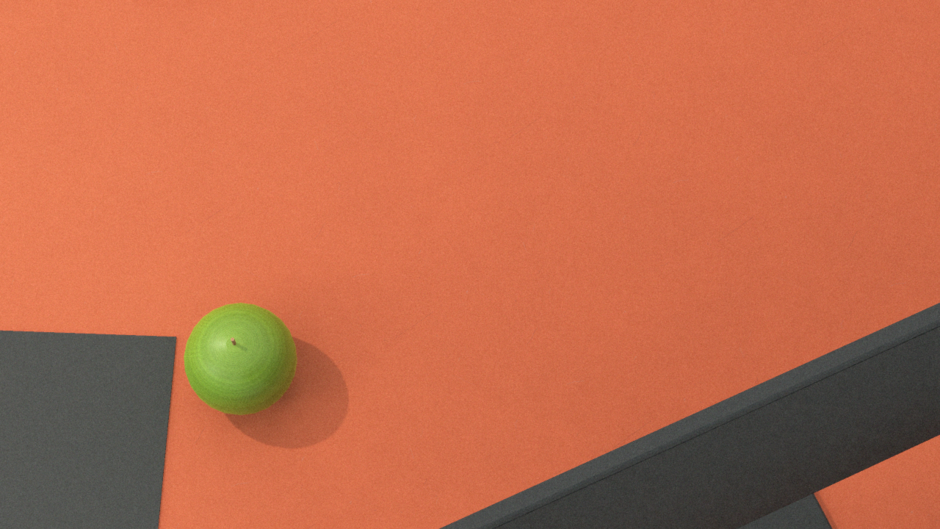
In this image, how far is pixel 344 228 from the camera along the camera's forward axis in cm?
133.5

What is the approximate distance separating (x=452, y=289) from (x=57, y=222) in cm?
29.5

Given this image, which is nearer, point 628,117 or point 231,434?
point 231,434

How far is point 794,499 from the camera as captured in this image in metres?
1.139

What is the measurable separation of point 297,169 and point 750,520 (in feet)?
1.431

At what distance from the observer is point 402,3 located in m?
1.397

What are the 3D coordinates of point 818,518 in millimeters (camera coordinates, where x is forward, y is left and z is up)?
(1252, -240, -174)

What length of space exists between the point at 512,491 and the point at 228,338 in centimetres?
22.4

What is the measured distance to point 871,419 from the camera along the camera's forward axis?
981 millimetres

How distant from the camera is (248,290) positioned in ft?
4.327

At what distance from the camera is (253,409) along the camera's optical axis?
1.249 metres

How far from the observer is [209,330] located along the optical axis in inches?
48.75

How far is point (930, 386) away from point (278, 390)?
469 millimetres

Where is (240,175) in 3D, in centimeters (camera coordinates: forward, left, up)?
(134.9, 17.0, 6.6)

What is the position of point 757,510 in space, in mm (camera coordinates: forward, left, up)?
(1113, -176, -151)

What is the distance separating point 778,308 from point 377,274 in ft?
0.952

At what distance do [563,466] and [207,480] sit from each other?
249 millimetres

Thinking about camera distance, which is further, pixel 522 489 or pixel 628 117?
pixel 628 117

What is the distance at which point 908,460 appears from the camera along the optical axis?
4.187 ft

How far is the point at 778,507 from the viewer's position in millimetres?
1140
